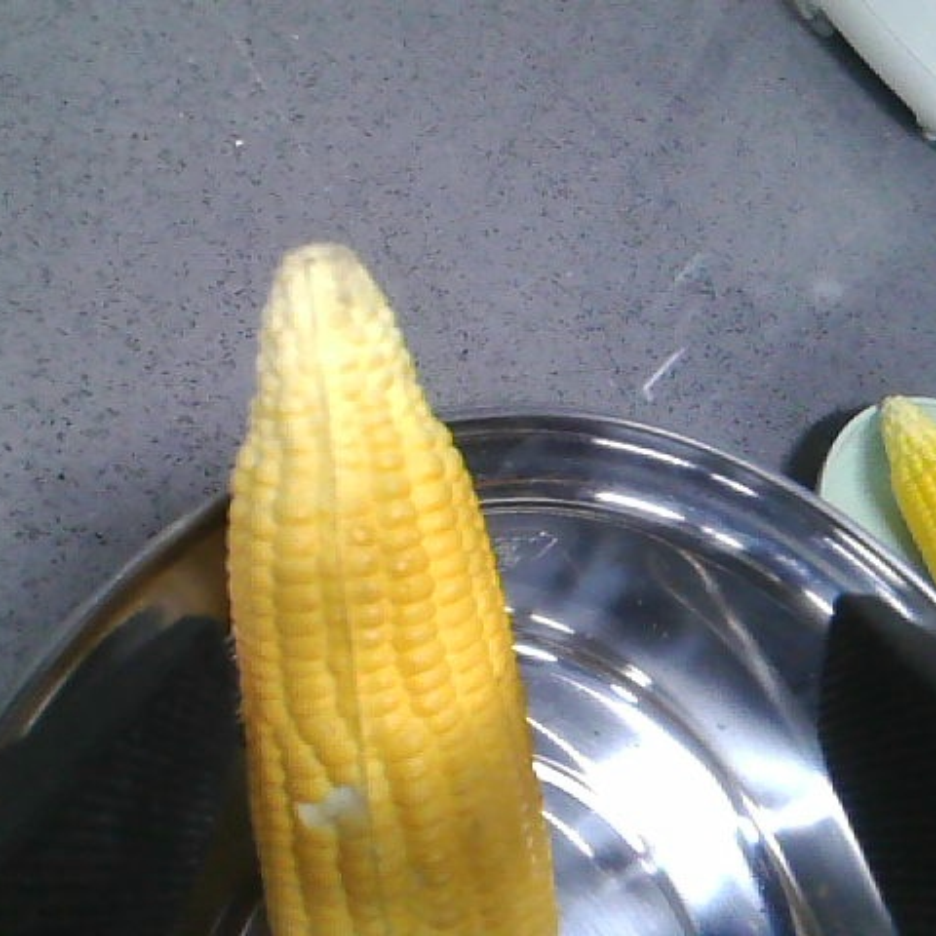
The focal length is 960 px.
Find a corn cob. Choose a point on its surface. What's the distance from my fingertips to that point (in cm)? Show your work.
Where the fingertips would meet: at (529, 669), depth: about 12.0 cm
Corn cob: at (394, 790), depth: about 14.4 cm
Ahead = object depth - fingertip depth = 14.4 - 12.0 = 2.4 cm
Right of the fingertips: about -2.0 cm
Down from the fingertips: about 2.4 cm
Straight-line distance = sqrt(ahead^2 + right^2 + down^2) = sqrt(2.4^2 + (-2.0)^2 + 2.4^2) = 3.9 cm
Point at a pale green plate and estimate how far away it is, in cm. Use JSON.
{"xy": [853, 486], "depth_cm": 43.4}
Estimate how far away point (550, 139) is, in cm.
49.8
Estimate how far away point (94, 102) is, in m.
0.37
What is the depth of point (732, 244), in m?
0.52
